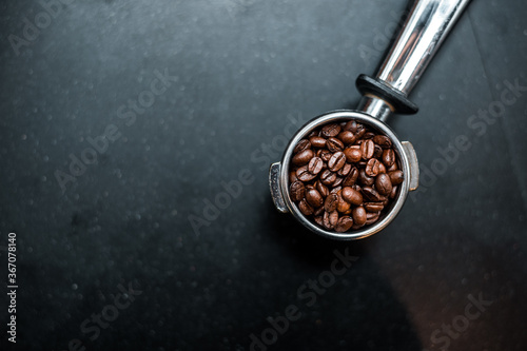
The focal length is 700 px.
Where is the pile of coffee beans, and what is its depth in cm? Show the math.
Pixel: (344, 176)
Edge pixels: (290, 194), (396, 158)
Apparent size = sqrt((396 - 290)^2 + (194 - 158)^2) = 112 px
True size ≈ 5.8 cm
Distance from the camera = focal length * true size / apparent size = 700 * 5.8 / 112 = 36.2 cm
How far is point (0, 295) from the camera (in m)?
0.428
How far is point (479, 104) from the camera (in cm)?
43.3
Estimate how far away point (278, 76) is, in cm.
43.1
